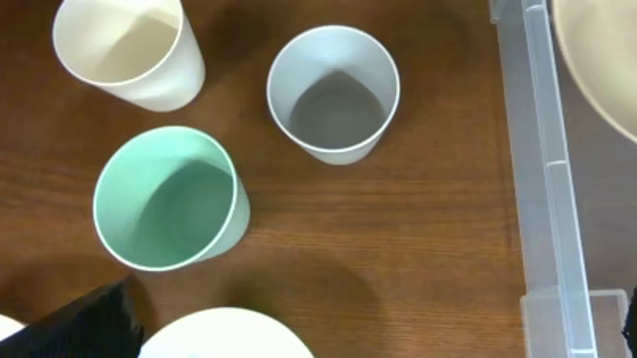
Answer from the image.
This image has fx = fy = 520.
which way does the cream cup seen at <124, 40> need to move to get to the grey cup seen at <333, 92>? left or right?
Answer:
right
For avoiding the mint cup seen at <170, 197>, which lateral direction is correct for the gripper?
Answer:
right
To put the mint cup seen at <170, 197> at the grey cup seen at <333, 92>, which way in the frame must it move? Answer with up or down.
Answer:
up
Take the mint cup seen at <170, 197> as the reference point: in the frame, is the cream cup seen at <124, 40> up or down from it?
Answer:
up
